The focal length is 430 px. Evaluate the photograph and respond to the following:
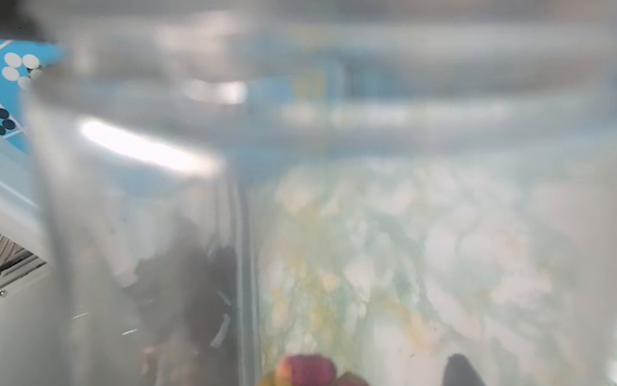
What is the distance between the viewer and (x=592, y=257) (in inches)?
14.29

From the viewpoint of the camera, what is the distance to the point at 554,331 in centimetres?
34.6

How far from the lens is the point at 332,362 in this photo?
0.329m

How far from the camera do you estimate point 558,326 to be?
0.346 m

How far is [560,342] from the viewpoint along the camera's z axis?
0.341 meters

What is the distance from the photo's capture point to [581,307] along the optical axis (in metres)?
0.347

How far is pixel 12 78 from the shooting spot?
621 mm
